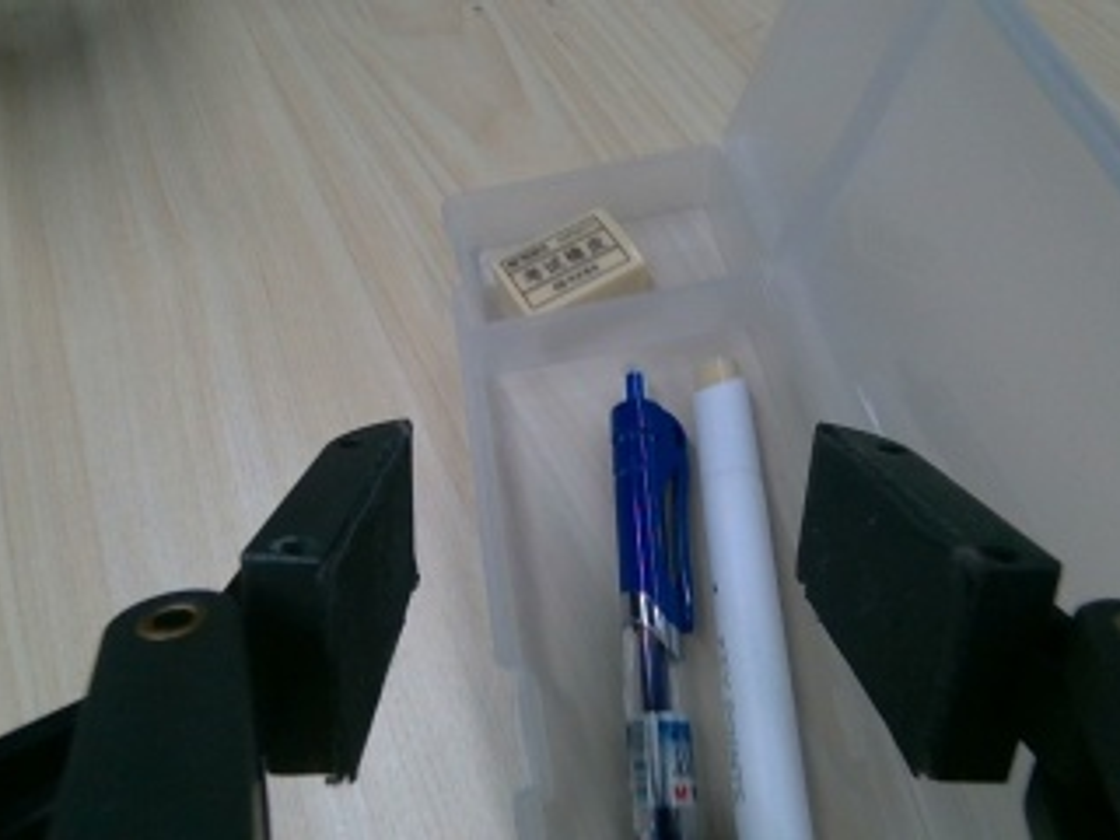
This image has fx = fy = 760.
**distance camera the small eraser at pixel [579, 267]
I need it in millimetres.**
185 mm

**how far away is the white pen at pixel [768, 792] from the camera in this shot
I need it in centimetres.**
12.8 cm

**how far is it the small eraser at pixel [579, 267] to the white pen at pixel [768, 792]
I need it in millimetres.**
119 mm

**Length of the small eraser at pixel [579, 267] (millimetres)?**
33 mm

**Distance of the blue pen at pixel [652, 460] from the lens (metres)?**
0.161 m

